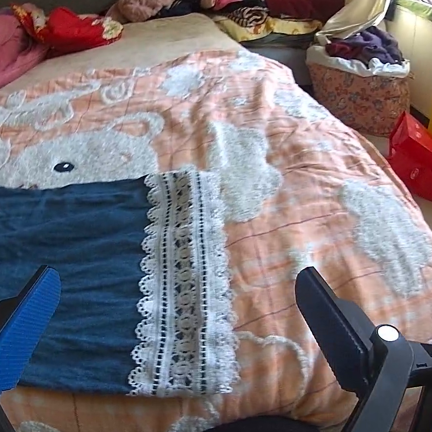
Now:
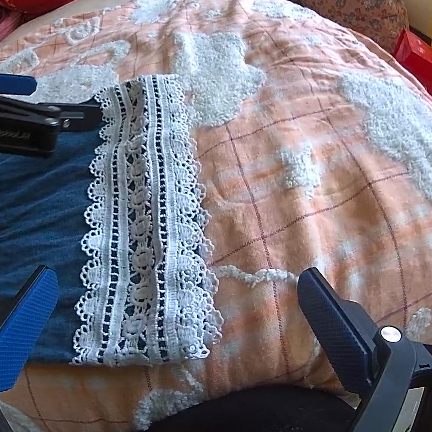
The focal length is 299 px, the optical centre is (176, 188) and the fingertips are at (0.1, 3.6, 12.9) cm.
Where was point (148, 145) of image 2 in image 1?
[194, 235]
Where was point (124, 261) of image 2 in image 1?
[171, 323]
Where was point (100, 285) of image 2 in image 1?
[152, 339]
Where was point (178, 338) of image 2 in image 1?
[215, 378]
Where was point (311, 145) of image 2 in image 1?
[312, 246]
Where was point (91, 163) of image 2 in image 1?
[143, 241]
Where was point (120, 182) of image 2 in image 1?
[168, 261]
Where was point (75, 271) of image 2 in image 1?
[130, 327]
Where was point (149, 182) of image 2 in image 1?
[193, 266]
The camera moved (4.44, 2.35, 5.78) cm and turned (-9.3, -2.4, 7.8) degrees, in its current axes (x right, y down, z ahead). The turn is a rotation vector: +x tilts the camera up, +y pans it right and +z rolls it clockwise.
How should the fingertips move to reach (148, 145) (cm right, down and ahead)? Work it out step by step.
Match in image 1: (194, 235)
Lens distortion: small
Without the rotation = (194, 235) rotated by (9.3, 2.4, -7.8) degrees = (209, 183)
Disparity in x = 209 − 148 = 61 px
Pixels from centre = 209 − 176 = 33 px
Depth = (focal length × move right − pixels from centre × move ahead) ÷ disparity = (299 × 4.44 − 33 × 5.78) ÷ 61 = (1327.56 − 190.74) ÷ 61 = 1136.82 ÷ 61 = 18.6 cm
Right of the camera = (x − centre x) × depth ÷ focal length = (148 − 176) × 18.6 ÷ 299 = -1.7 cm
Down from the camera = (y − centre y) × depth ÷ focal length = (145 − 188) × 18.6 ÷ 299 = -2.7 cm
From the fingertips = (right, down, depth) − fingertips = (-1.7, -2.7, 18.6) − (0.1, 3.6, 12.9) = (-1.8, -6.3, 5.7) cm
Is that point where the fingertips would close? no
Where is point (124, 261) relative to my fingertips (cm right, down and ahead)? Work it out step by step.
Match in image 1: (171, 323)
Lens distortion: large, but it mostly cancels out here
Without the rotation = (171, 323) rotated by (9.3, 2.4, -7.8) degrees = (198, 267)
Disparity in x = 198 − 124 = 74 px
Pixels from centre = 198 − 176 = 22 px
Depth = (focal length × move right − pixels from centre × move ahead) ÷ disparity = (299 × 4.44 − 22 × 5.78) ÷ 74 = (1327.56 − 127.16) ÷ 74 = 1200.4 ÷ 74 = 16.2 cm
Right of the camera ≈ -3.0 cm
Down from the camera ≈ 4.1 cm
From the fingertips = (right, down, depth) − fingertips = (-3.0, 4.1, 16.2) − (0.1, 3.6, 12.9) = (-3.1, 0.5, 3.3) cm
Is that point where the fingertips would close? no
